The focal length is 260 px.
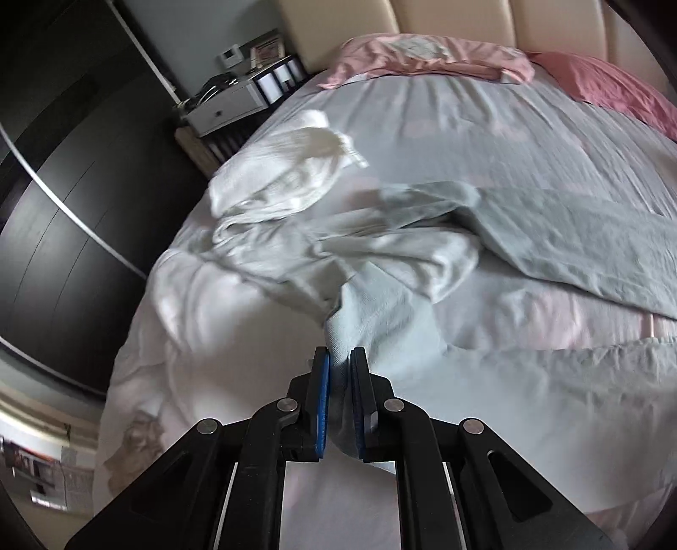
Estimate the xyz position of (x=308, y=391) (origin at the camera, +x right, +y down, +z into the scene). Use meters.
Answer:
(-0.010, 0.033, 0.080)

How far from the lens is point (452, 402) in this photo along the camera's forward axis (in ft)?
0.506

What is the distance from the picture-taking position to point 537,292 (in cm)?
17.1

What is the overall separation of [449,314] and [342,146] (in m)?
0.230

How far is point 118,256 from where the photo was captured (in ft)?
2.856

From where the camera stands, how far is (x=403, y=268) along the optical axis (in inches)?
8.00

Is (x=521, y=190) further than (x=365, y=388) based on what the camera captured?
Yes

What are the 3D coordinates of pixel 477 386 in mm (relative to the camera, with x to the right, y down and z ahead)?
(96, 66, 156)

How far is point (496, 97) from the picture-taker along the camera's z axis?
340 mm

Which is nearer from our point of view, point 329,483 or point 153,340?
point 329,483

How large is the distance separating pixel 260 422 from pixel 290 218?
0.904 ft

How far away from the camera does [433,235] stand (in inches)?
7.96

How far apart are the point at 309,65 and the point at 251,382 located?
44.59 inches

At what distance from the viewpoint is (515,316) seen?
0.171 metres

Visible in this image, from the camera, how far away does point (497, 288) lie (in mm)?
187

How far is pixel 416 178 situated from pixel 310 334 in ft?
0.731

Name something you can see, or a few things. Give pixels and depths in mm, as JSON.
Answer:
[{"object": "nightstand", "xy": [229, 106], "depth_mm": 733}, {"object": "white garment", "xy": [288, 178], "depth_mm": 309}]
